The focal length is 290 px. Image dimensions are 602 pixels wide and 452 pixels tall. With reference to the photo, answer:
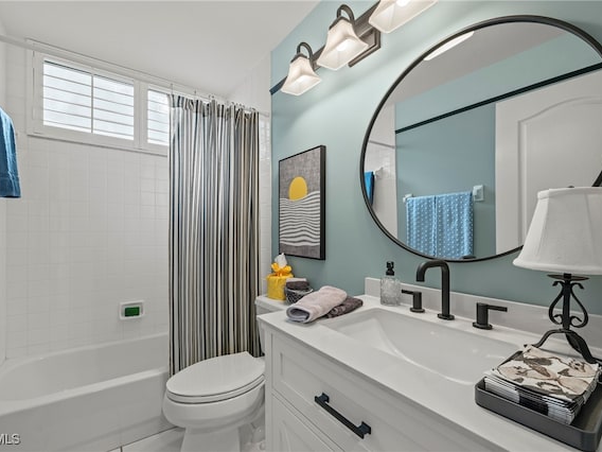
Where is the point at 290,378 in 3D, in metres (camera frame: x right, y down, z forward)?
(-0.04, 0.49, 0.92)

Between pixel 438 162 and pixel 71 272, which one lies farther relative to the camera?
pixel 71 272

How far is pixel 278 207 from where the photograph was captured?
6.50 feet

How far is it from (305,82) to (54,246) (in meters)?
2.00

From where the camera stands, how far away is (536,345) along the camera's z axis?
0.72 meters

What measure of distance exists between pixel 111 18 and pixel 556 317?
98.2 inches

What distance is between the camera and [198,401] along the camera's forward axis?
1262mm

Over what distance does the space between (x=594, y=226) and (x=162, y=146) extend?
255 centimetres

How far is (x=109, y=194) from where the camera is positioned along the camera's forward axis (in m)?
2.09

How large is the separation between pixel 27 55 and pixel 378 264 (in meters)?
2.63

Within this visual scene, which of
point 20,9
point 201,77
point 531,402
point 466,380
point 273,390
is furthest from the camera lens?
point 201,77

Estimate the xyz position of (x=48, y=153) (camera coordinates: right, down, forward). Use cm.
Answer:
(-175, -50, 187)

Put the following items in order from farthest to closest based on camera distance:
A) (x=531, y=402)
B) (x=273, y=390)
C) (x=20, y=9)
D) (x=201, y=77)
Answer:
(x=201, y=77) → (x=20, y=9) → (x=273, y=390) → (x=531, y=402)

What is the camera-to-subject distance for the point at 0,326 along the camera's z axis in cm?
164

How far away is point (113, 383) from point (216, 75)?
224 centimetres

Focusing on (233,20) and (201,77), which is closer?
(233,20)

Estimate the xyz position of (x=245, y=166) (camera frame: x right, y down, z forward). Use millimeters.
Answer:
(-360, -381, 1796)

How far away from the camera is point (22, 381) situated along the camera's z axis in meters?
1.67

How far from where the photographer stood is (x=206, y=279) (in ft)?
5.37

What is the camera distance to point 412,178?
1.18 metres

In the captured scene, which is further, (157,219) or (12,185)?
(157,219)

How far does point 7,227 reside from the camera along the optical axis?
5.71 feet

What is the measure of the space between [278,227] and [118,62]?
5.76 feet
